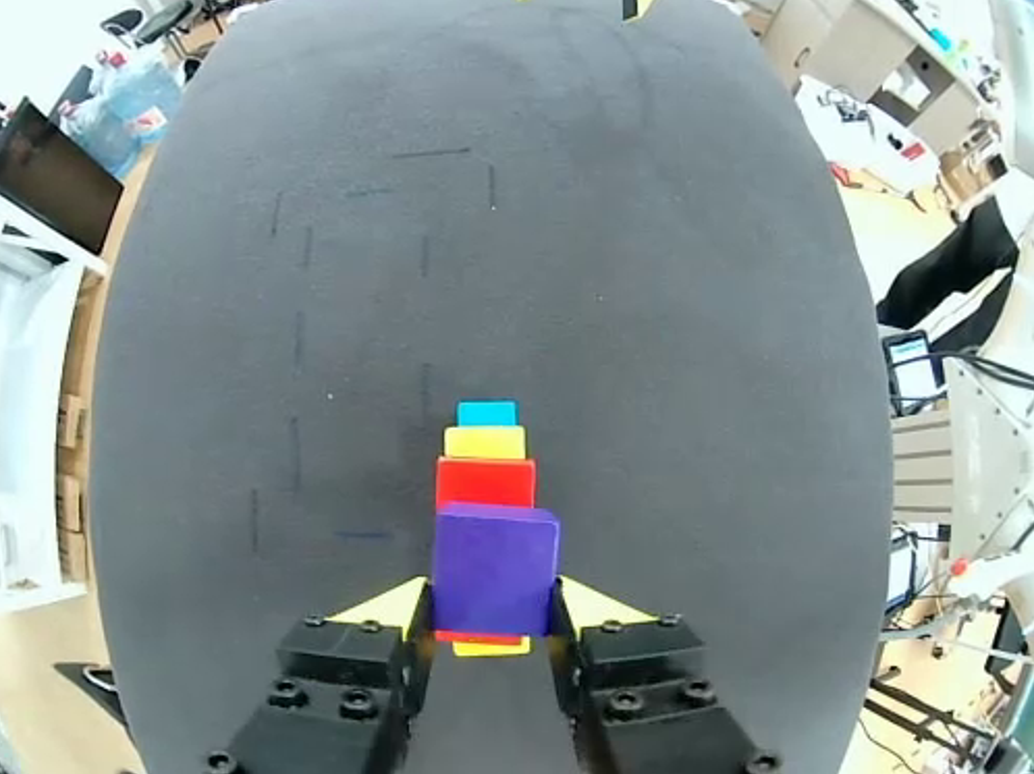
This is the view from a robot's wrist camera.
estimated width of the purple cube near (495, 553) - 1.3 inches
